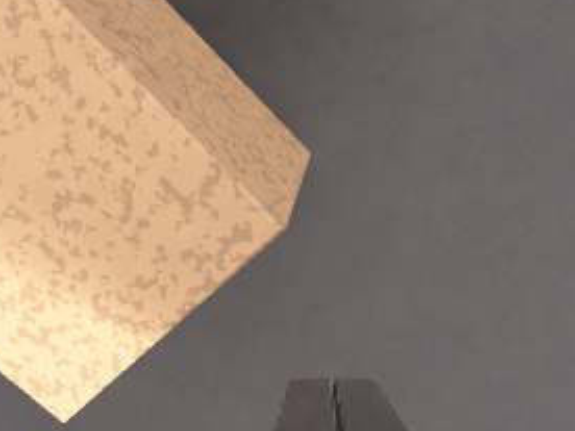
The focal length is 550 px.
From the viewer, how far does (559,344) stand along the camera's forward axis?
160 mm

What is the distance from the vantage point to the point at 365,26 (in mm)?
137

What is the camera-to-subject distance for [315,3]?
13.7 cm

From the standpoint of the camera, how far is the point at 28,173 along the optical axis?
97mm

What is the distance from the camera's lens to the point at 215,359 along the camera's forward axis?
17.6cm

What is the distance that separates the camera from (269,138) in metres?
0.127

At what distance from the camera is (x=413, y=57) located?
139mm

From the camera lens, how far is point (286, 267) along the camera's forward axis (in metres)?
0.162
